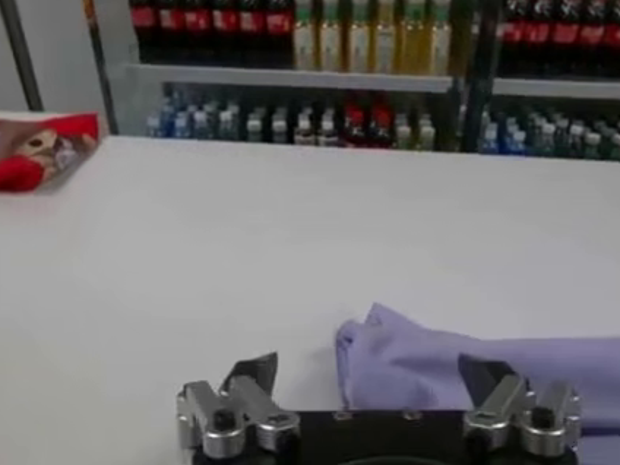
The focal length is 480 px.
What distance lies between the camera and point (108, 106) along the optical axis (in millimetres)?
1318

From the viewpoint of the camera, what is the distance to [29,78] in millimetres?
1993

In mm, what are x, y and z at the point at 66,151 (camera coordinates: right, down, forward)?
(-263, -87, 541)

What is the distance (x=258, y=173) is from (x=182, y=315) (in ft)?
0.783

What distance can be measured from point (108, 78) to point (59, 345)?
114.2cm

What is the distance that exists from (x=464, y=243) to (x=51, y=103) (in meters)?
2.097

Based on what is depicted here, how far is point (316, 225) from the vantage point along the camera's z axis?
1.472ft

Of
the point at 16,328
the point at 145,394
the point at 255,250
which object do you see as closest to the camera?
the point at 145,394

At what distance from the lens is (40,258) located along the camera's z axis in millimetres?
402

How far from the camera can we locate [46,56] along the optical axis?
1.966 m

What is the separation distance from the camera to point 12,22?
6.218 feet

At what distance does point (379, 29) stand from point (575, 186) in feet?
2.924

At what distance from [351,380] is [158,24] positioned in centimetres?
126.7

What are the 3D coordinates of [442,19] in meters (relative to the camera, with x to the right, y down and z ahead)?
(0.347, -0.554, 1.257)

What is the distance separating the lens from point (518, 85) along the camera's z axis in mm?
1276

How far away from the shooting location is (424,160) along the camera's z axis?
580 millimetres

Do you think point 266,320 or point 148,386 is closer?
point 148,386

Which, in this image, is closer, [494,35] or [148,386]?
[148,386]

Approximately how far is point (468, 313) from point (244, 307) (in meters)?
0.162

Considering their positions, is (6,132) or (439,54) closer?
(6,132)

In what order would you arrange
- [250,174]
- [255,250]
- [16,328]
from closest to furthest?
[16,328] < [255,250] < [250,174]

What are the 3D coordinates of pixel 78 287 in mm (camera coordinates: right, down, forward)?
(-173, 41, 368)

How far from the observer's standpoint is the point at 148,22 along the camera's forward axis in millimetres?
1300
